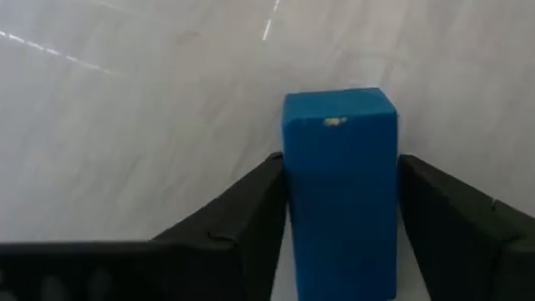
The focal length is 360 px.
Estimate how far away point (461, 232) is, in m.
0.069
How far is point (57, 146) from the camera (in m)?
0.106
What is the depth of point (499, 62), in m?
0.108
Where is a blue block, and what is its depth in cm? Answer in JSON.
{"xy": [340, 185], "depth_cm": 9.0}
